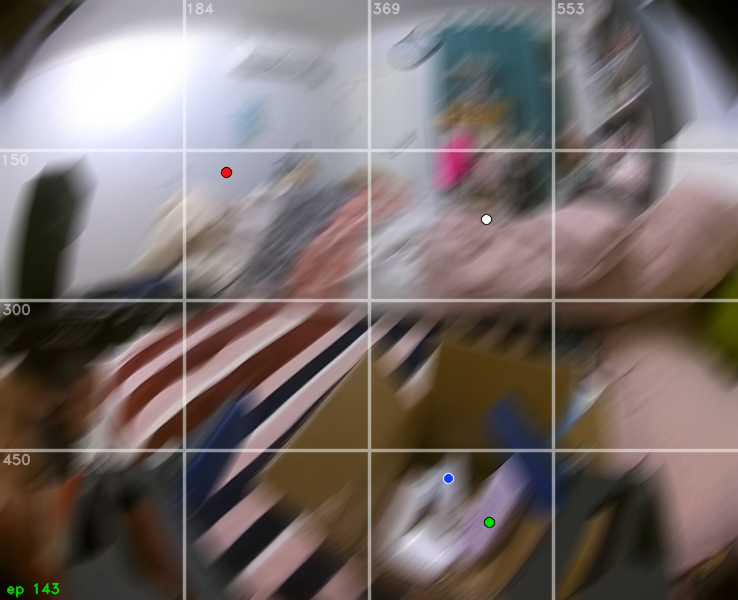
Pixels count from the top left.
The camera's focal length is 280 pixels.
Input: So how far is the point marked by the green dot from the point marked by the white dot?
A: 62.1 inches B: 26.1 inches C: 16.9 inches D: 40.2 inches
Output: B
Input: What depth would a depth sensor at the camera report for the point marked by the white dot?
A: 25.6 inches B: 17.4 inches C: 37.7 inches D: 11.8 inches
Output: A
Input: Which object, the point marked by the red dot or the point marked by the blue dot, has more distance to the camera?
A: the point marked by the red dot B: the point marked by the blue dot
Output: A
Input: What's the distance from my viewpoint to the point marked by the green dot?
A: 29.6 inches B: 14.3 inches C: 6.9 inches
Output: C
